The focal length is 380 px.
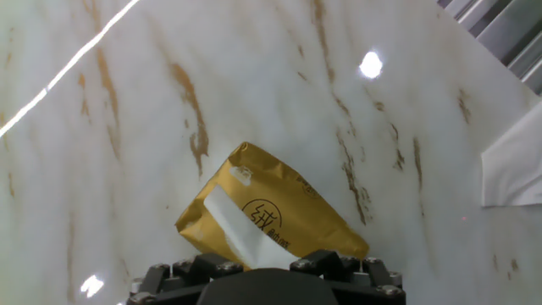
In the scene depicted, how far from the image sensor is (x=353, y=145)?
13.26 inches

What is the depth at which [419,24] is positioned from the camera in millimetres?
342

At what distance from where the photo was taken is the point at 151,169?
1.116 ft

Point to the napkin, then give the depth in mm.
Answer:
(240,228), 273 mm

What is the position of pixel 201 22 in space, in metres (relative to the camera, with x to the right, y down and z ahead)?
(-0.065, -0.115, 0.348)

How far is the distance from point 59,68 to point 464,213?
38.1cm

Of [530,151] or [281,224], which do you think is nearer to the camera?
[281,224]

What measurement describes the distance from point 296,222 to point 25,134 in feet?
0.847

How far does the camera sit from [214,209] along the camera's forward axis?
0.272m

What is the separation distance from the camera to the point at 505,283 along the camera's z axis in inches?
12.80

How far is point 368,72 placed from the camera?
34.1 centimetres

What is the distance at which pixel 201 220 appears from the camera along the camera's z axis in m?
0.284

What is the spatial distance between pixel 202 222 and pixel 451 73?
0.813 feet

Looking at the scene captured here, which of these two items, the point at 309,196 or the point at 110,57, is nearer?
the point at 309,196

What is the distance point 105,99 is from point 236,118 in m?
0.120

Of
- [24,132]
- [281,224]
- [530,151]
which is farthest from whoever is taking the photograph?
[24,132]

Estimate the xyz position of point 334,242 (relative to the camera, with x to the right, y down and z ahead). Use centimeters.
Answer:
(4.4, 6.9, 28.2)

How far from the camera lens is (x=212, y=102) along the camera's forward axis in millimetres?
343
